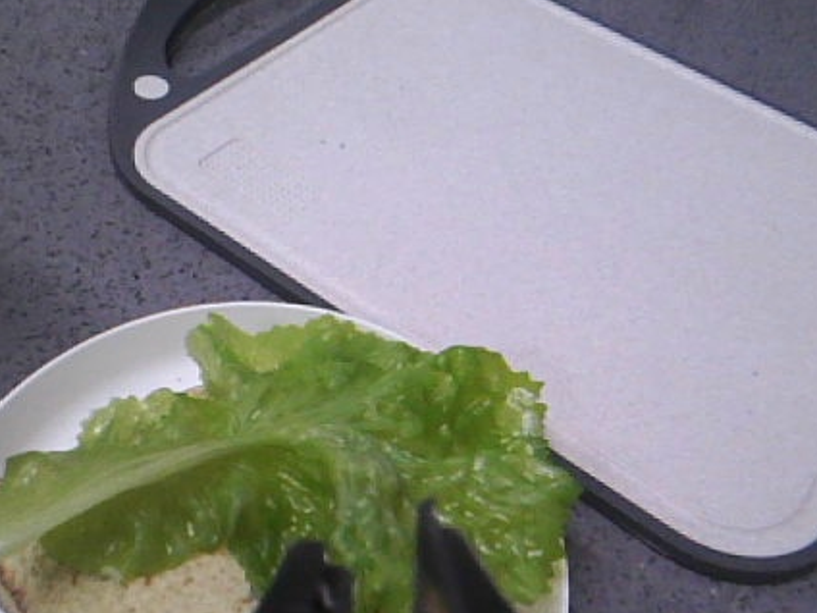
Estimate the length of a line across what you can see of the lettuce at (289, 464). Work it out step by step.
True size ≈ 13.9 cm
Opposite edges: (81, 432), (568, 507)
Size in the image = √((568 − 81)² + (507 − 432)²) = 493 px
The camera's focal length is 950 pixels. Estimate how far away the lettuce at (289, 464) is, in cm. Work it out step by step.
Depth = focal length × true size ÷ size in the image = 950 × 13.9 ÷ 493 = 26.8 cm
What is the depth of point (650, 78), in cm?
46.9
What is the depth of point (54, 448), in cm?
30.2
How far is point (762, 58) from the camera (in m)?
0.50
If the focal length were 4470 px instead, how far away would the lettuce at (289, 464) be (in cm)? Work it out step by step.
Depth = focal length × true size ÷ size in the image = 4470 × 13.9 ÷ 493 = 126.0 cm
